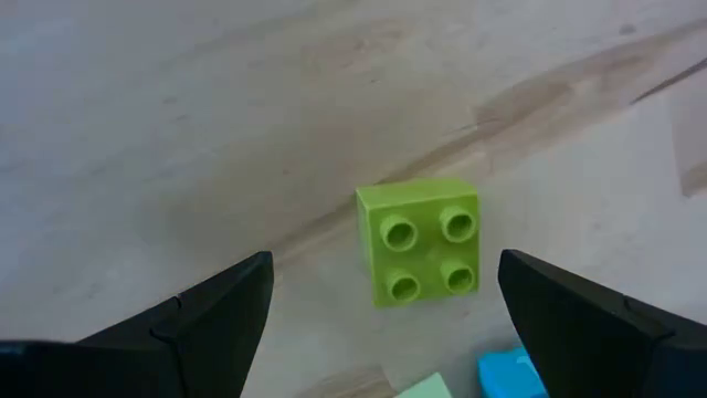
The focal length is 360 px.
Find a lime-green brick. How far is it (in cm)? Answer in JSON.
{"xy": [418, 215], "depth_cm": 9.6}
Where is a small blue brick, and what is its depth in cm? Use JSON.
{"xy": [509, 376], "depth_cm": 12.5}
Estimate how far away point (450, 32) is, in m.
0.101
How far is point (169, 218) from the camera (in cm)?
10.5
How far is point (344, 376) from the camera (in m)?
0.132
